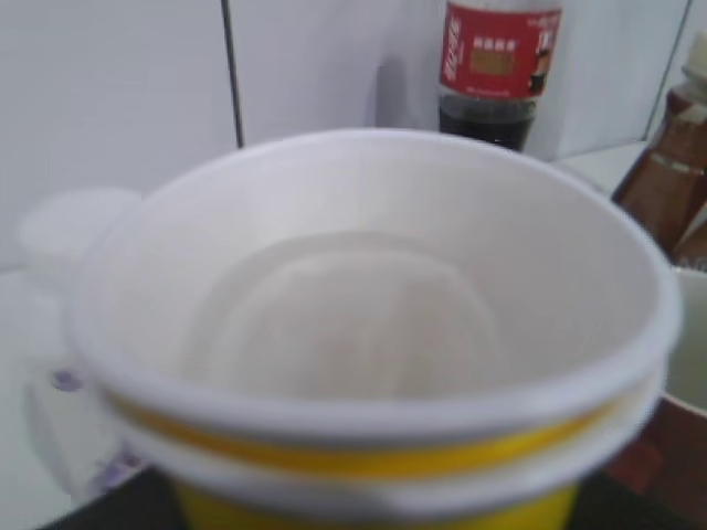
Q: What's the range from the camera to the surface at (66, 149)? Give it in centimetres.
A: The surface at (66, 149) sits about 33.0 cm away.
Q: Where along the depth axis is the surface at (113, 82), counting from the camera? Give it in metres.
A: Close to 0.321 m.
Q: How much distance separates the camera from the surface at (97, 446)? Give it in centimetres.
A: 18.4 cm, roughly.
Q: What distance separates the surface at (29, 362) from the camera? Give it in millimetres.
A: The depth is 169 mm.
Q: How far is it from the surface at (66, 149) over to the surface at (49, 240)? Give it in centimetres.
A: It comes to 19.0 cm.
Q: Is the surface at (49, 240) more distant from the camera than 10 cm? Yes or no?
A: Yes
